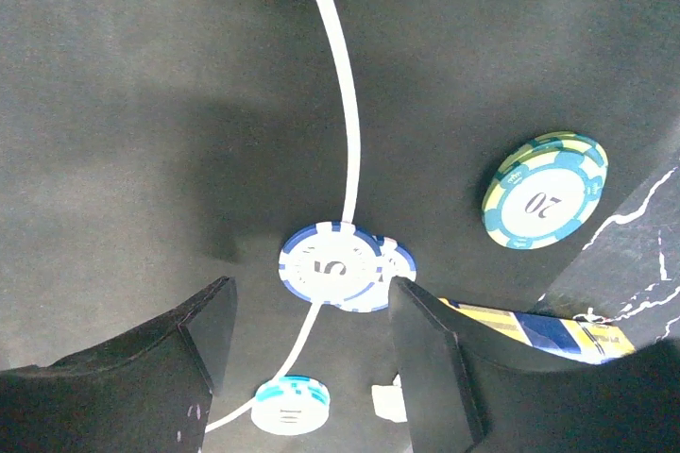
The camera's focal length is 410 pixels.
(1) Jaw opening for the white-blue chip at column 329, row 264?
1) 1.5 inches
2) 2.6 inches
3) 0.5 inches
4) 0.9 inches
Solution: 1
